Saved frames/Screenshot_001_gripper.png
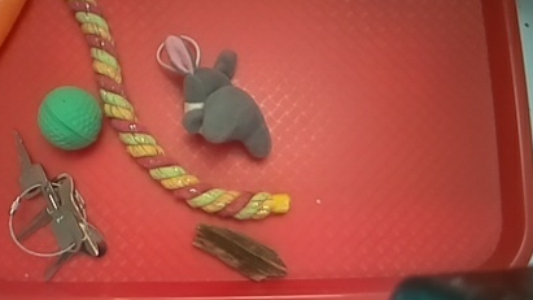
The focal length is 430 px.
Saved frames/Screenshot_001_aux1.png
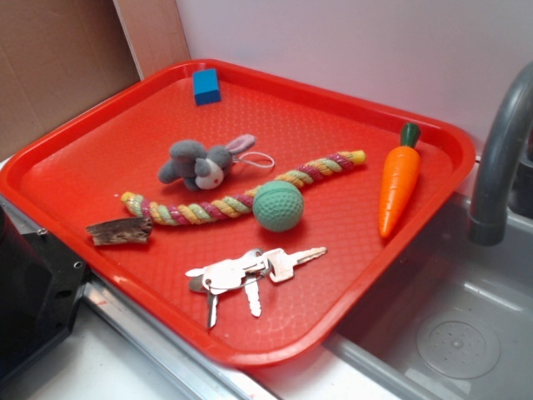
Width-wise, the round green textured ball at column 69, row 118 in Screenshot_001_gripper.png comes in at 1.5 inches.
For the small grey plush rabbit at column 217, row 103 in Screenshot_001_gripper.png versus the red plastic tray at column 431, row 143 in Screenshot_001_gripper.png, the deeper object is the red plastic tray.
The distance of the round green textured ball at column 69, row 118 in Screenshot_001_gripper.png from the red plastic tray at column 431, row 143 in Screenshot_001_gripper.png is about 9.7 inches.
